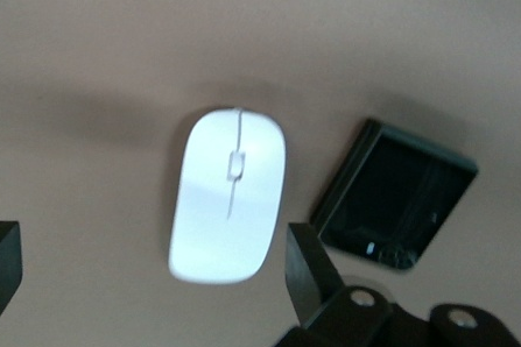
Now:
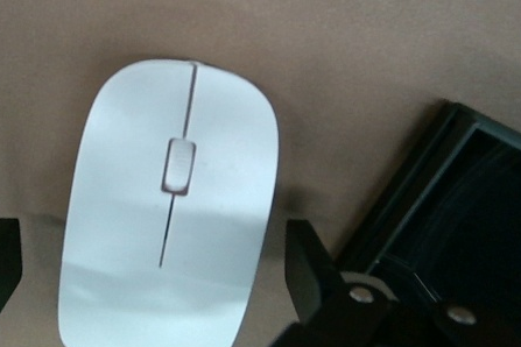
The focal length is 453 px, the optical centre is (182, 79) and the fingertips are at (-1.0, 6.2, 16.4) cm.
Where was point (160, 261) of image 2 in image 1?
[228, 216]
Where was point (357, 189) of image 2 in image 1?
[322, 171]
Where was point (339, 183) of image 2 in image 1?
[313, 168]
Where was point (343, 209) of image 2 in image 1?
[315, 183]
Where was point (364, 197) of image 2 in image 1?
[326, 175]
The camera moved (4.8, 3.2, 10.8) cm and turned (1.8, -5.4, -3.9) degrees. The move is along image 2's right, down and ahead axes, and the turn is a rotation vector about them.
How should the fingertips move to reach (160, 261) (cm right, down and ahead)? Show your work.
Match in image 1: (228, 216)
Lens distortion: small
With the camera's turn undone = (228, 216) rotated by (-1.8, 5.4, 3.9) degrees = (262, 238)
Parallax in x = 262 − 160 = 102 px
Pixels from centre = 262 − 182 = 80 px
Depth = (focal length × move right − pixels from centre × move ahead) / parallax = (453 × 4.8 − 80 × 10.8) / 102 = (2174.4 − 864) / 102 = 1310.4 / 102 = 12.8 cm
Right of the camera = (x − centre x) × depth / focal length = (160 − 182) × 12.8 / 453 = -0.6 cm
Down from the camera = (y − centre y) × depth / focal length = (261 − 79) × 12.8 / 453 = 5.1 cm
Offset = (right, down, depth) − fingertips = (-0.6, 5.1, 12.8) − (-1.0, 6.2, 16.4) = (0.4, -1.1, -3.6) cm
Would closing now pinch that exact spot? maybe
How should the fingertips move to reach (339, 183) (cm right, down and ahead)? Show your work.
Match in image 1: (313, 168)
Lens distortion: small, but the parallax is too slight for a reliable depth
Estimated depth ≈ 14.4 cm
Right of the camera = (x − centre x) × depth / focal length = (339 − 182) × 14.4 / 453 = 5.0 cm
Down from the camera = (y − centre y) × depth / focal length = (183 − 79) × 14.4 / 453 = 3.3 cm
Offset = (right, down, depth) − fingertips = (5.0, 3.3, 14.4) − (-1.0, 6.2, 16.4) = (6.0, -2.9, -2.0) cm
Would closing now pinch that exact spot? no
